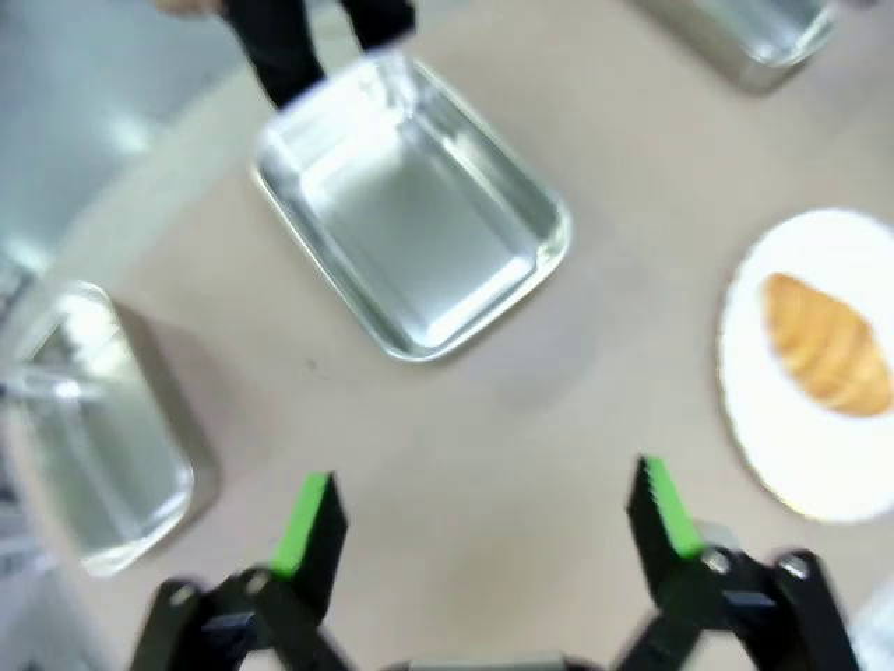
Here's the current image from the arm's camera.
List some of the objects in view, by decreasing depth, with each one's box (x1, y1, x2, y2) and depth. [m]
silver metal tray: [256, 52, 571, 361]; 0.329 m
silver metal tray: [8, 284, 217, 576]; 0.329 m
silver metal tray: [634, 0, 834, 92]; 0.328 m
white plate: [718, 210, 894, 523]; 0.272 m
croissant: [764, 274, 893, 417]; 0.255 m

